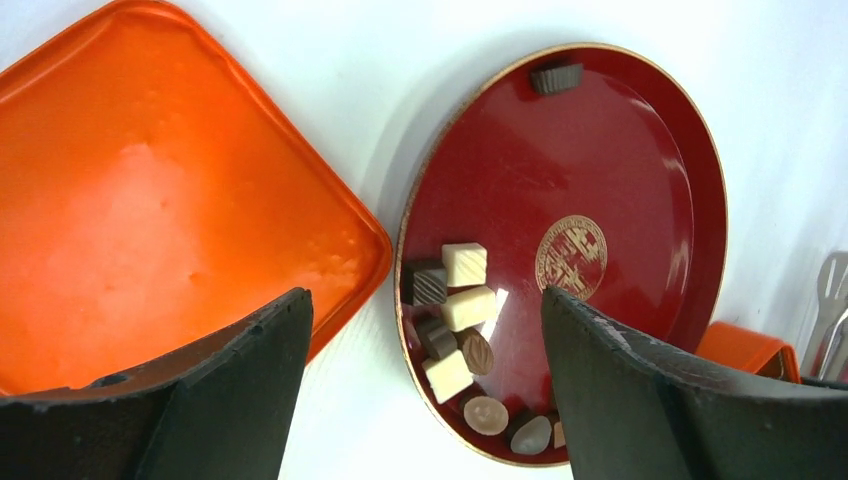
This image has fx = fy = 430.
[request] If air were blown at the lid at pixel (181, 212) from the photo's middle outward, which way would the lid at pixel (181, 212) be pushed, left or right?
a: right b: left
[reply] b
[request] If the frame were rotated by two half-turns, where would the chocolate at pixel (475, 349) sit relative to the lid at pixel (181, 212), left or right?
a: right b: left
[reply] a
[request] To push the gold emblem at pixel (572, 247) off the farther of the photo's left and right edges, which side of it do I poke, right or left?
a: left b: right
[reply] b
[request] If the plate at pixel (569, 177) gets towed away from the middle of the image, which side goes last, right or left?
a: right b: left
[reply] b
[request] After exchanging the two side halves of this picture, would the left half contain the gold emblem at pixel (572, 247)?
a: yes b: no
[reply] a
